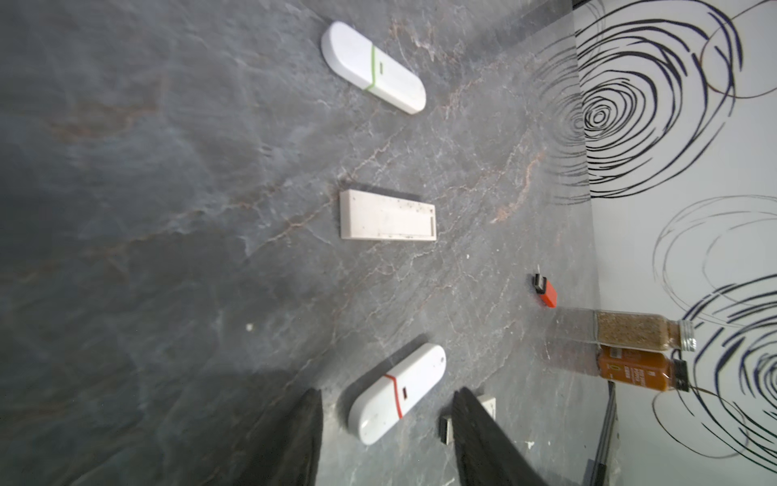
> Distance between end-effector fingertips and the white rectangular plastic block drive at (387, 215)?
6.6cm
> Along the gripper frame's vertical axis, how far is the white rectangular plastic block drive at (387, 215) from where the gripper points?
up: 4.6cm
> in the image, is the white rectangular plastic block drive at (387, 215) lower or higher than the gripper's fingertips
higher
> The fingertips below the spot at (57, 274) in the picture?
yes
